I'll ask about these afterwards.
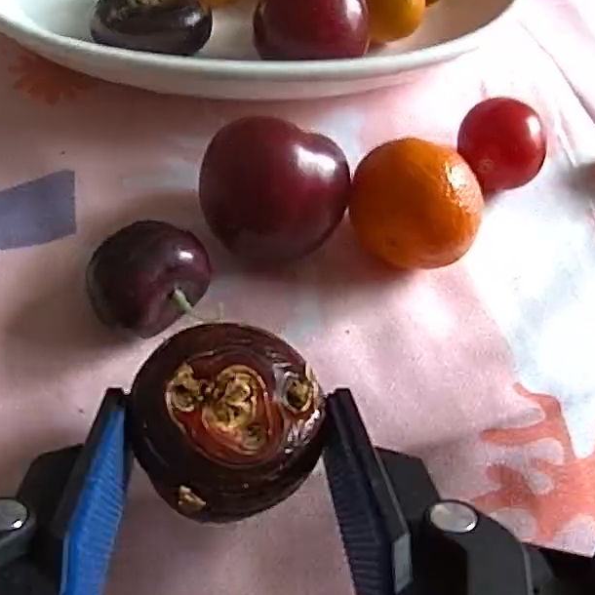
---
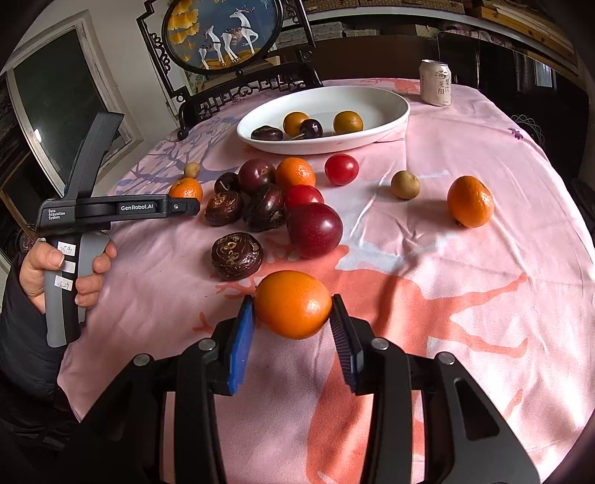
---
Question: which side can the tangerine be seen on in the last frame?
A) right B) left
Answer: A

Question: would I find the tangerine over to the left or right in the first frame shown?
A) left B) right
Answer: B

